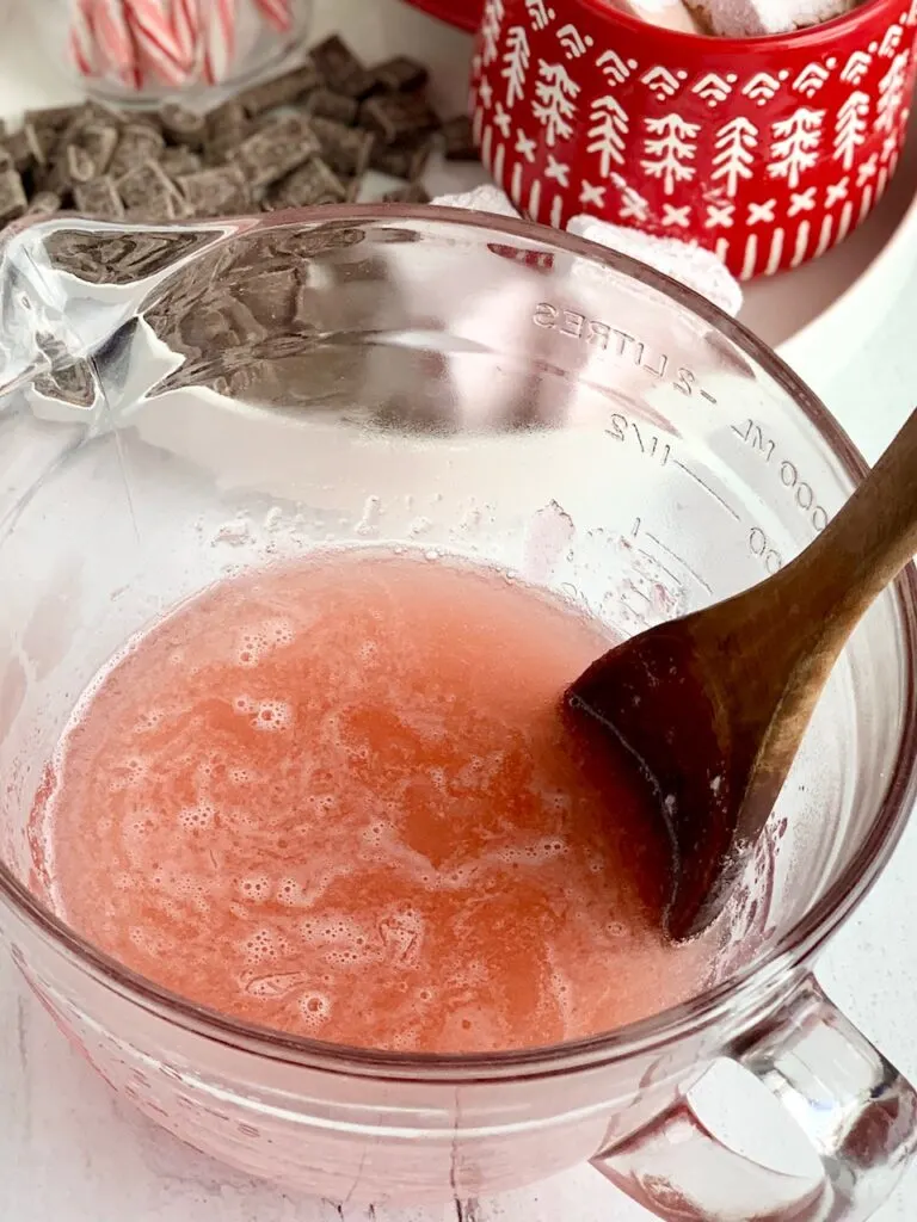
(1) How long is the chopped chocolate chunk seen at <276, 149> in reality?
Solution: It's 20 mm long.
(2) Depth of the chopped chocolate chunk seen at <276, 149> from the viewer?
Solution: Maybe 610 mm.
